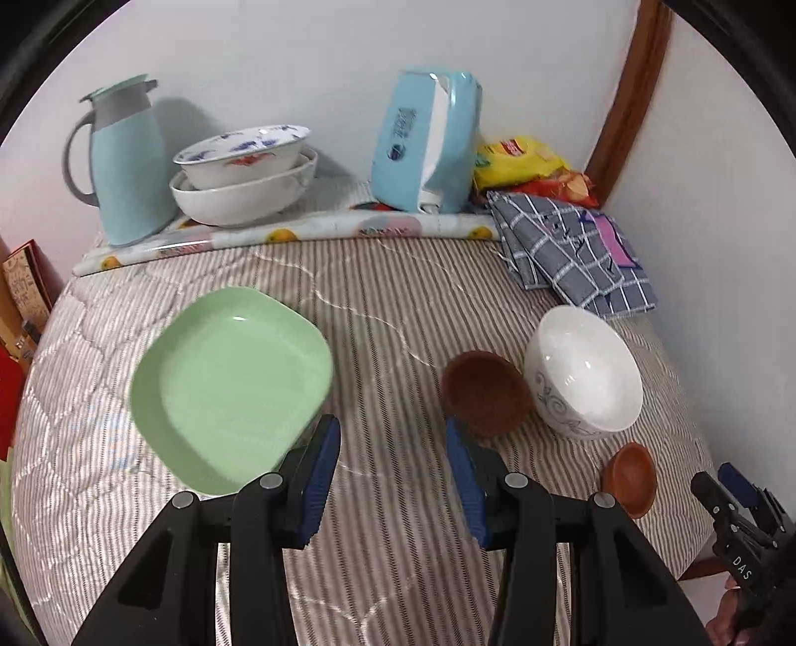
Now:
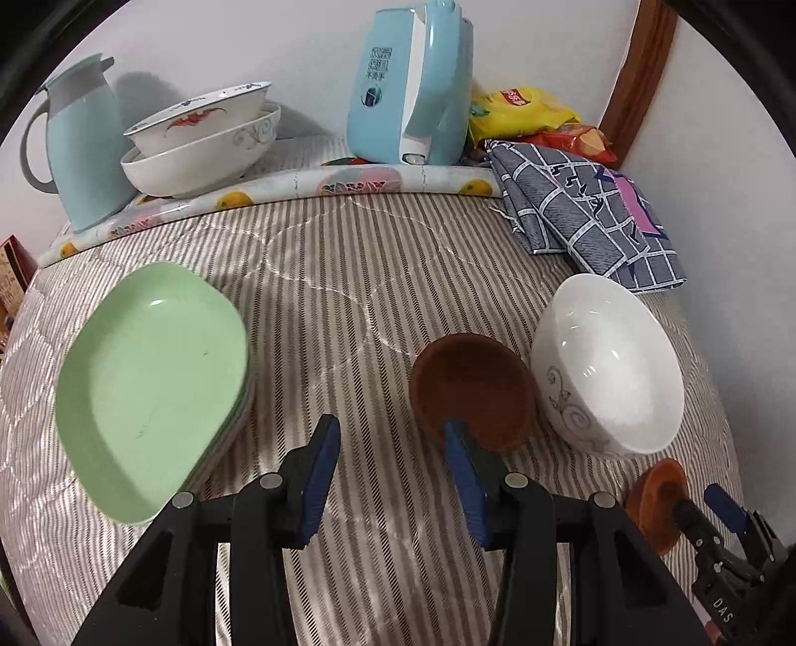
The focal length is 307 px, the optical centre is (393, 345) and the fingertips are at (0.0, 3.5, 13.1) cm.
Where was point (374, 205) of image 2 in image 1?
[398, 248]
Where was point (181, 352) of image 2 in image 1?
[259, 361]
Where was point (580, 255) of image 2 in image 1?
[562, 290]
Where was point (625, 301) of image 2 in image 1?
[596, 326]
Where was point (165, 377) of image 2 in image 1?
[245, 382]
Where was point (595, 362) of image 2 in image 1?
[572, 371]
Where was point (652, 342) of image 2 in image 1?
[617, 355]
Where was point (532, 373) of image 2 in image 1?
[525, 380]
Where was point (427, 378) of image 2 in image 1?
[451, 386]
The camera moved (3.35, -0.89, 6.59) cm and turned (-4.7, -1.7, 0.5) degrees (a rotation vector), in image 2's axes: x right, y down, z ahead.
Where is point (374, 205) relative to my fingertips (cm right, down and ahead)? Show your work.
Same point in image 1: (398, 248)
Lens distortion: too large to triangulate
Estimated depth: about 26.9 cm
Right of the camera: about -1.8 cm
Down from the camera: about -13.3 cm
Offset = (right, down, depth) - fingertips = (-1.8, -13.3, 26.9) - (0.0, 3.5, 13.1) = (-1.8, -16.8, 13.8) cm
Is that point where the fingertips would close? no
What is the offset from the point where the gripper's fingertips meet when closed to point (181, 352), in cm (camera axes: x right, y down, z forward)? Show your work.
Same point in image 1: (259, 361)
Lens distortion: too large to triangulate
Estimated depth: about 15.6 cm
Right of the camera: about -13.0 cm
Down from the camera: about 0.4 cm
Offset = (right, down, depth) - fingertips = (-13.0, 0.4, 15.6) - (0.0, 3.5, 13.1) = (-13.0, -3.1, 2.5) cm
Is that point where the fingertips would close? no
